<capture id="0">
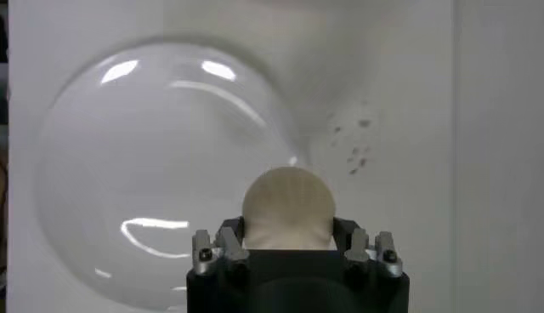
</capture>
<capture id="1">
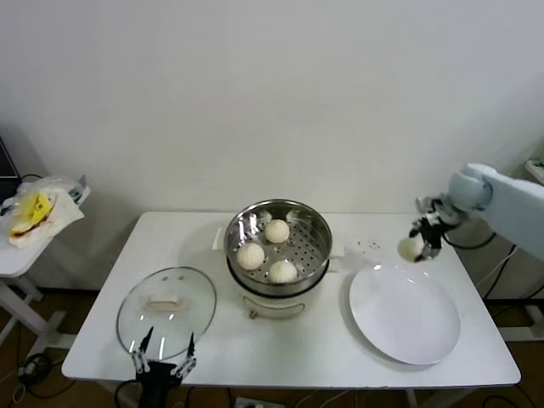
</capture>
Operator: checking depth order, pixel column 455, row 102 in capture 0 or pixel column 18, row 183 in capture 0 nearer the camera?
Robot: pixel column 18, row 183 in capture 0
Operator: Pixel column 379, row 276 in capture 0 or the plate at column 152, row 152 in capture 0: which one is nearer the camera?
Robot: pixel column 379, row 276 in capture 0
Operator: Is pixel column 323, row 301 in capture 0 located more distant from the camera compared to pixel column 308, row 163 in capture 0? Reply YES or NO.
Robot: NO
